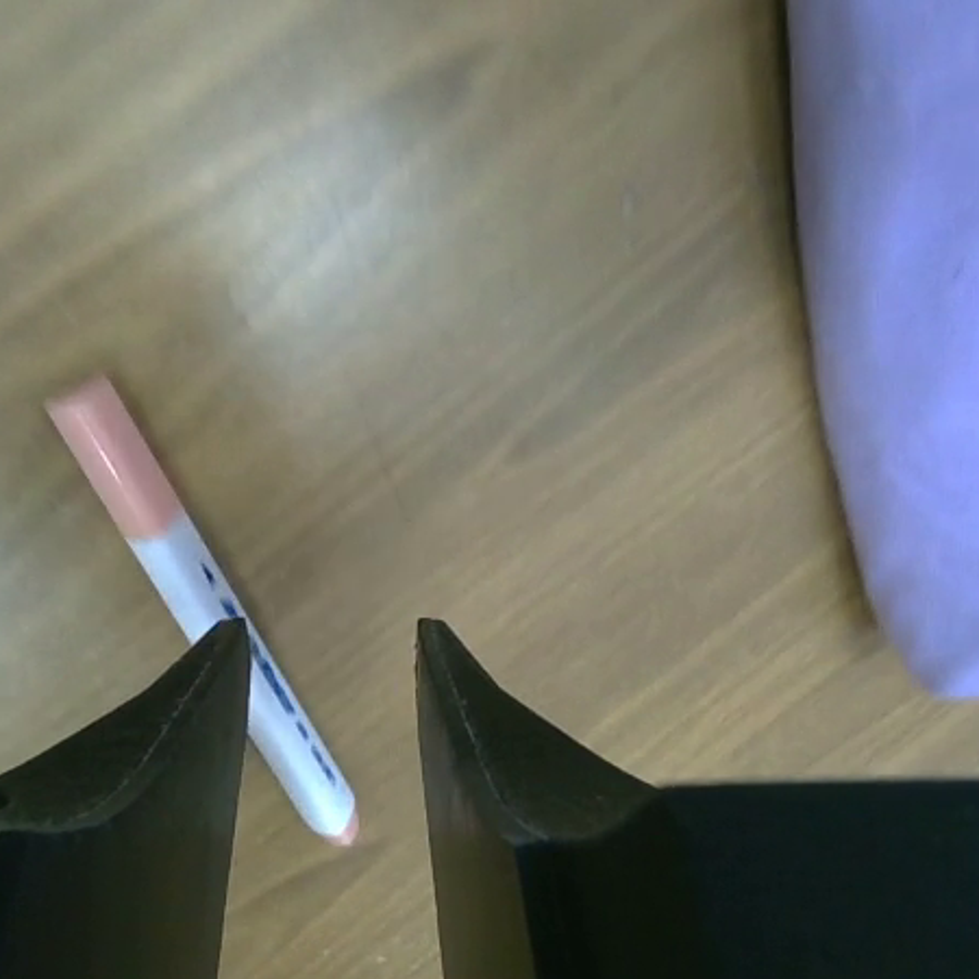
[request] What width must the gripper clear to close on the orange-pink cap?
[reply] about 13 mm
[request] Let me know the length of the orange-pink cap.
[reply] about 31 mm
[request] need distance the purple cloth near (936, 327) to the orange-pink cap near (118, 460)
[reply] about 169 mm
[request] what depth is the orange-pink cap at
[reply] about 161 mm
